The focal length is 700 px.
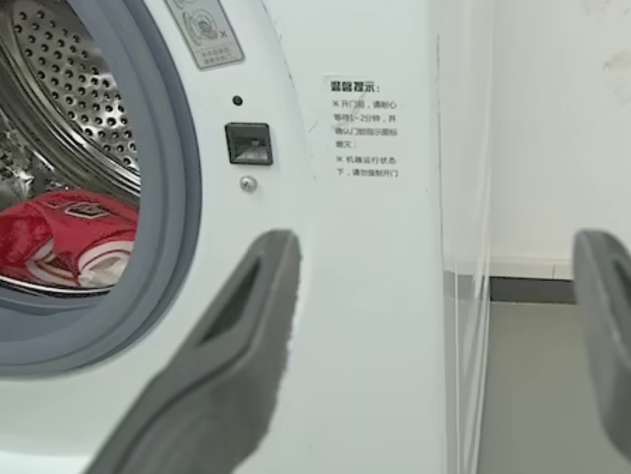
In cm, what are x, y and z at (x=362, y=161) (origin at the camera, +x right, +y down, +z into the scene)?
(2.2, -3.5, 32.2)

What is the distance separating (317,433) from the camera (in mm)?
415

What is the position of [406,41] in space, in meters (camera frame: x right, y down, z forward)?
(0.038, -0.083, 0.289)

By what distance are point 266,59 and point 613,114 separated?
0.66 metres

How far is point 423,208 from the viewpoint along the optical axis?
0.33 metres

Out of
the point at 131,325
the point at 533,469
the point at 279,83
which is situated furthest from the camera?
the point at 533,469

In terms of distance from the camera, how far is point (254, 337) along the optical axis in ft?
0.30

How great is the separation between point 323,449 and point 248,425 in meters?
0.34

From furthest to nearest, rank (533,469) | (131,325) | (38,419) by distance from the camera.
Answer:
(533,469), (38,419), (131,325)

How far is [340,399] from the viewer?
1.302ft

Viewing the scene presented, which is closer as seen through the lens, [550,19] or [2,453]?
[2,453]

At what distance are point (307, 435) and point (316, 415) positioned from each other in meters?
0.02

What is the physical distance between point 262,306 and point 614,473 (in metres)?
0.75

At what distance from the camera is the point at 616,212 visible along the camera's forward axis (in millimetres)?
902

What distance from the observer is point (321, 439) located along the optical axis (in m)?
0.42

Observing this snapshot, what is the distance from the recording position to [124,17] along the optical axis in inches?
13.43

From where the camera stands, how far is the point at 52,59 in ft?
2.60

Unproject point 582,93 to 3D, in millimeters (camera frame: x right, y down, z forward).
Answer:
(338, -184, 844)

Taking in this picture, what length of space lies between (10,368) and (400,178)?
310 mm

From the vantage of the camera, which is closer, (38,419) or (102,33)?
(102,33)

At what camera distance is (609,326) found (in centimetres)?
8.7

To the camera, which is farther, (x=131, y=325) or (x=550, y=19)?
(x=550, y=19)

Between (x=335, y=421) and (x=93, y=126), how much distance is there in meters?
0.54
